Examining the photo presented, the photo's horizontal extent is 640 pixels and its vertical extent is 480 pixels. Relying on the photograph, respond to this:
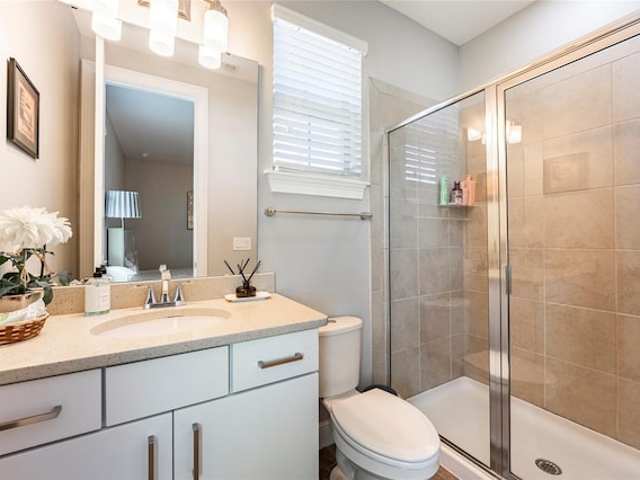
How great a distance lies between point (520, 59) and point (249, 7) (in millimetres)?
1703

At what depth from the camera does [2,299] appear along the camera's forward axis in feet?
2.85

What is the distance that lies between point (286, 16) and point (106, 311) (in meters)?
1.58

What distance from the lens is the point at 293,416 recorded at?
98 centimetres

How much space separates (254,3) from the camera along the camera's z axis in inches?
59.1

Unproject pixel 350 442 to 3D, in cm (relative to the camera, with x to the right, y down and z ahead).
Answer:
(12, 76, 114)

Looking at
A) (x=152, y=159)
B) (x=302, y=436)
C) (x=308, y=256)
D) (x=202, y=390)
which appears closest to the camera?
(x=202, y=390)

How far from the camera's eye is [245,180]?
1476mm

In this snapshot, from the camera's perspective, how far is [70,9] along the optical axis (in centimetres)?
118

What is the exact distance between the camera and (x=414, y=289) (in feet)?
6.57

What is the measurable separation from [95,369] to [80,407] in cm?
8

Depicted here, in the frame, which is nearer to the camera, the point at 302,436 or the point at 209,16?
the point at 302,436

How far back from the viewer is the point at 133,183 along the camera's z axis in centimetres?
127

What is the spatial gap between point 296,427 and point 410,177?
1.59 metres

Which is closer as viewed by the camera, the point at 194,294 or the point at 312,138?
the point at 194,294

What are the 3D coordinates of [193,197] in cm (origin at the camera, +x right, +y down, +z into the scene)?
(-56, -19, 136)

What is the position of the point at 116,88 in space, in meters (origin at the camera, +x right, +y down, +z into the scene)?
(-0.81, -0.61, 1.24)

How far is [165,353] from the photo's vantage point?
791 mm

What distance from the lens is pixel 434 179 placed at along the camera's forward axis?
2.04 m

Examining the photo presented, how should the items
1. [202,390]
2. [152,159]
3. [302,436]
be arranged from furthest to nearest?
[152,159] → [302,436] → [202,390]

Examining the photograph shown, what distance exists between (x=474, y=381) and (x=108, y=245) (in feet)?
7.07

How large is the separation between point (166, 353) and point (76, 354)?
0.62 ft

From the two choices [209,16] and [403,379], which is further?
[403,379]
